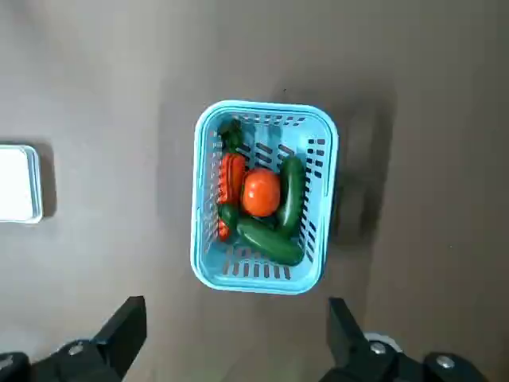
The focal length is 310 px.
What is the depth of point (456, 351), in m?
0.64
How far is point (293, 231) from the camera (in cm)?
55.5
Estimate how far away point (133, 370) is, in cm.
65.7
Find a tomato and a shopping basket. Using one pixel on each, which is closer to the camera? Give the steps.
Tomato: at (262, 193), depth ≈ 51.3 cm
Shopping basket: at (322, 200), depth ≈ 44.2 cm
Depths: 44.2 < 51.3
Answer: shopping basket
